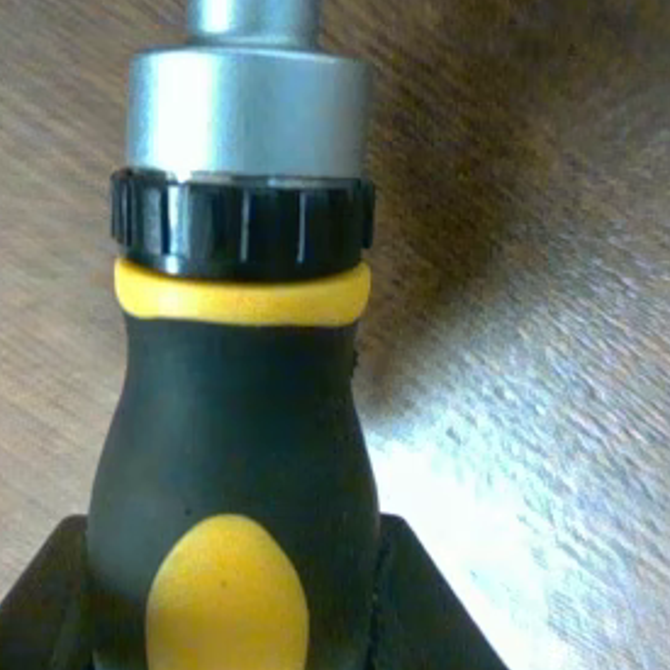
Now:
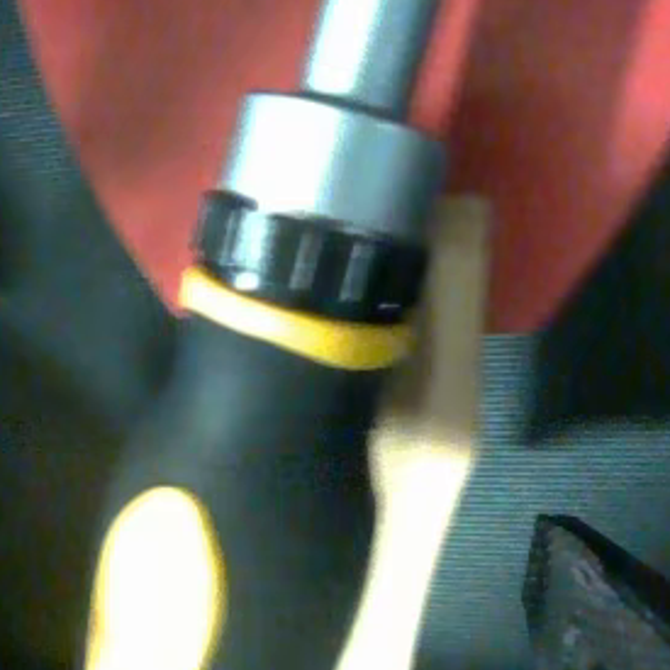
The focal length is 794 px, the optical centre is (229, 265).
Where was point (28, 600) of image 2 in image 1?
out of view
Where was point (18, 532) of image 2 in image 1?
out of view
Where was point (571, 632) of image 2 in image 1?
on the gripper
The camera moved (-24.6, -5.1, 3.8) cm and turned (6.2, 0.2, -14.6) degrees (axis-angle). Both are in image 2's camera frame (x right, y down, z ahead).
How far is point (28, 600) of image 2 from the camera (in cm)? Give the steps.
Match in image 1: out of view, so can't triangulate
Depth by eye: about 13.8 cm
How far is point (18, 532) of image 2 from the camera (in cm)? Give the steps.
Match in image 1: out of view, so can't triangulate
Depth by eye: about 13.7 cm
